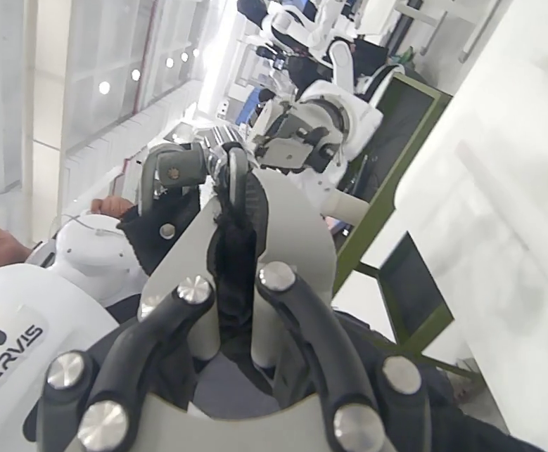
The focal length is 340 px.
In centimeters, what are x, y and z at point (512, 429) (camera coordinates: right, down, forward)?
(21.5, 18.4, 32.3)

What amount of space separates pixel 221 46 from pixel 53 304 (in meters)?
6.764

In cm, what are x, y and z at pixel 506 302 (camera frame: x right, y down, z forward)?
(24.4, 8.0, 37.7)

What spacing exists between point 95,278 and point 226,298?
0.420 m

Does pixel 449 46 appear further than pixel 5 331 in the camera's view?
Yes

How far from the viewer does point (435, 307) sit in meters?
0.970

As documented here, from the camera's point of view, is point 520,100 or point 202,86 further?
point 202,86

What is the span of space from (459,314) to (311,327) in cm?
42.5

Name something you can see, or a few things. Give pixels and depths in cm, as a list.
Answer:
- lock (173, 170): 13.3 cm

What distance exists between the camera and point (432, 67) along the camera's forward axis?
8.152ft

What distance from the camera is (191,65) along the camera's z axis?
6332 millimetres

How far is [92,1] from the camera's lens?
4.126 m

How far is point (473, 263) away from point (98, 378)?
0.465 m

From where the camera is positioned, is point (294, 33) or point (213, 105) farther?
point (213, 105)

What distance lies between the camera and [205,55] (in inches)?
246.58

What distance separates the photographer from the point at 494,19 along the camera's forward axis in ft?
6.352

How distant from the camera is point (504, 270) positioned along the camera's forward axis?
1.285 ft

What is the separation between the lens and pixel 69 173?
16.632 ft
